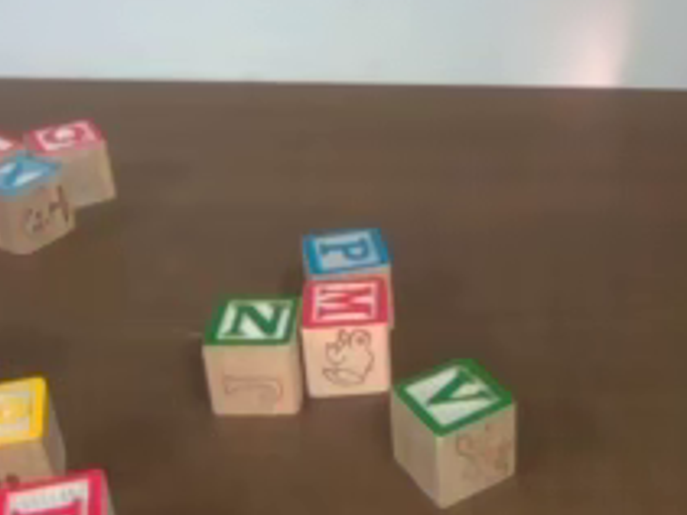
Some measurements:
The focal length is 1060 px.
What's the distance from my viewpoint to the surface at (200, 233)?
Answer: Around 0.50 m.
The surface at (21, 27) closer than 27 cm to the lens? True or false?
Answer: False.
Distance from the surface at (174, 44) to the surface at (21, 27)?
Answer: Just about 0.09 m.
